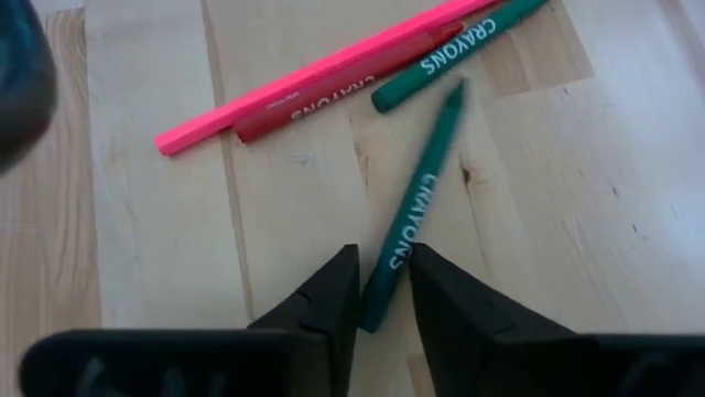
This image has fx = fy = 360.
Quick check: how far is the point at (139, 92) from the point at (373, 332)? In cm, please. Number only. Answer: 10.6
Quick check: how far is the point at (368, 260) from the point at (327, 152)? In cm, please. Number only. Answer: 3.5
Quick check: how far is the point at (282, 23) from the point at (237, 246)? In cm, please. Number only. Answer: 7.8
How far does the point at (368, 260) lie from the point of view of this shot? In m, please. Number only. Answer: 0.106
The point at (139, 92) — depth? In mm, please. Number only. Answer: 116
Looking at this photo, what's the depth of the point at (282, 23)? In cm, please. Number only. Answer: 12.3
